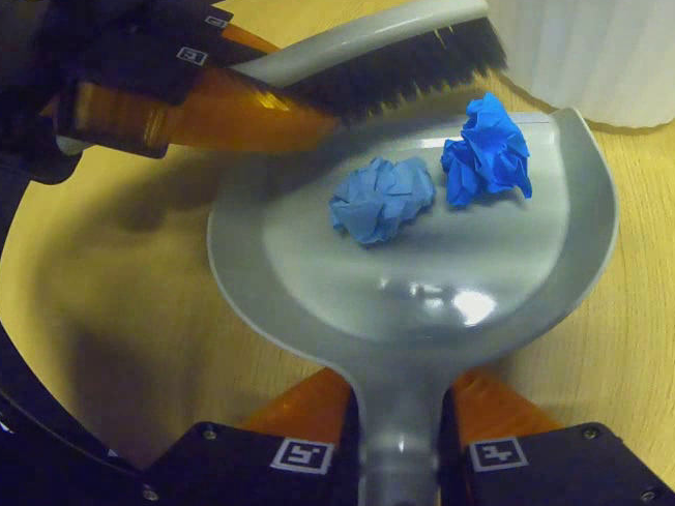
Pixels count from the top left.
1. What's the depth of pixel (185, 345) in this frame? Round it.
23 cm or so.
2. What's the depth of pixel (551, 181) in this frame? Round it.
15 cm or so.
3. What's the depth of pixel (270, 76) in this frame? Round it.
13 cm or so.
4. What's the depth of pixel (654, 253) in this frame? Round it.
14 cm or so.
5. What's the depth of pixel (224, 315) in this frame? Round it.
23 cm or so.
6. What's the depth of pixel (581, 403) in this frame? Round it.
13 cm or so.
